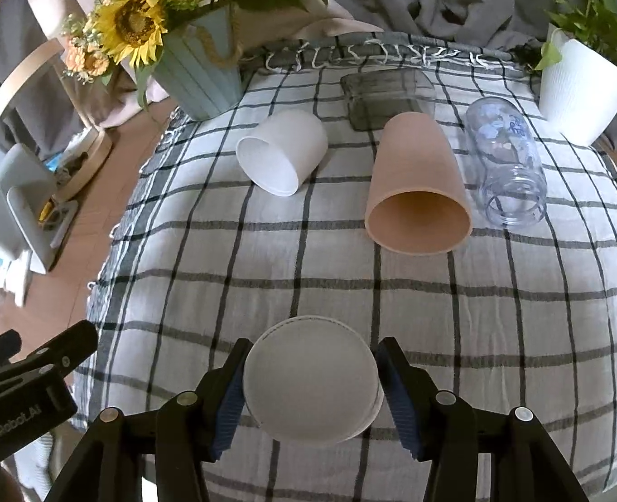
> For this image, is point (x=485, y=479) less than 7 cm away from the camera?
No
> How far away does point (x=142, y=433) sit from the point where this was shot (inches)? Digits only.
2.3
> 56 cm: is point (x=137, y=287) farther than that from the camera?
No
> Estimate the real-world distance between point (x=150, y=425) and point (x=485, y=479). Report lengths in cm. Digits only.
20.2
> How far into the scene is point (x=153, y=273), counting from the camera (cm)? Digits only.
24.6
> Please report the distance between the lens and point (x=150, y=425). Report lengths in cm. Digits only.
6.1
